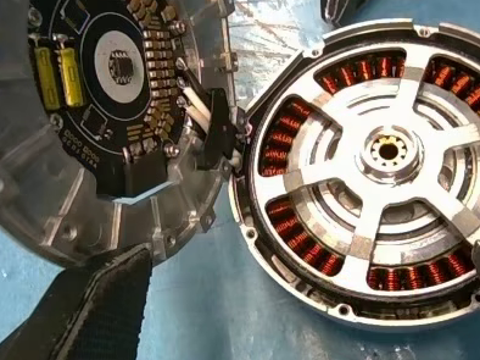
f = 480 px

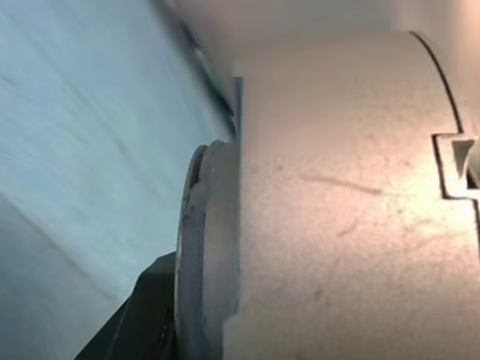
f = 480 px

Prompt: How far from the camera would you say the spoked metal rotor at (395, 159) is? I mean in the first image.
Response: About 5 in from the camera.

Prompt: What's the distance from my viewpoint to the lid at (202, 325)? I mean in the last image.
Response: Estimated at 3 in.

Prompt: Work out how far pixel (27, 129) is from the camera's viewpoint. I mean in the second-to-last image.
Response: Looks like 3 in.

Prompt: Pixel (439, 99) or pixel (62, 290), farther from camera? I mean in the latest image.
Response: Pixel (62, 290), I'd say.

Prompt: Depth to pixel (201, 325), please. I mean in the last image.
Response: Roughly 3 in from the viewpoint.

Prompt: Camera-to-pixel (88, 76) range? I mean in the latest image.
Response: 8 in, roughly.

